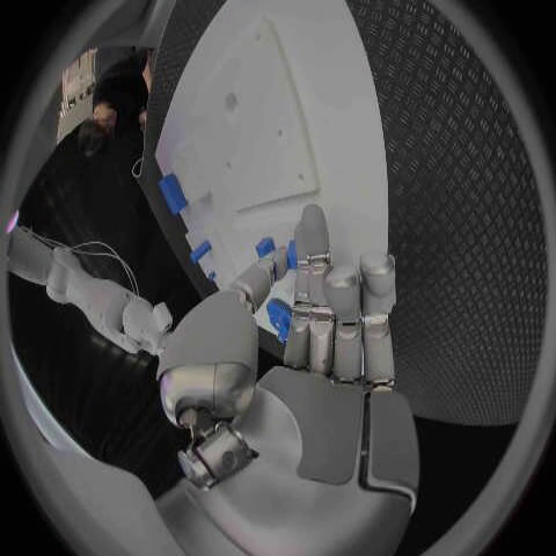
What's the distance from my viewpoint to the spot at pixel (357, 353)?
[a] 7.9 cm
[b] 11.7 cm
[c] 5.3 cm
Answer: a
Checking: how far is the spot at pixel (403, 156) from my camera right now?
[a] 9.7 cm
[b] 4.9 cm
[c] 6.9 cm
Answer: c
What depth would a depth sensor at the camera report for the spot at pixel (418, 286)?
[a] 10.2 cm
[b] 7.0 cm
[c] 4.8 cm
Answer: a
Compute the depth of the spot at pixel (265, 322) in camera coordinates.
[a] 48.0 cm
[b] 32.8 cm
[c] 70.4 cm
[d] 103.2 cm
Answer: b
how far the spot at pixel (196, 151) from the spot at pixel (166, 185)
[a] 10.4 cm
[b] 16.2 cm
[c] 39.0 cm
[d] 25.1 cm
Answer: a
Checking: how far is the spot at pixel (265, 322) from the spot at pixel (357, 353)?
[a] 51.2 cm
[b] 13.5 cm
[c] 26.3 cm
Answer: c
Distance from camera to the spot at pixel (300, 194): does it exceed 28 cm?
[a] No
[b] Yes
Answer: a
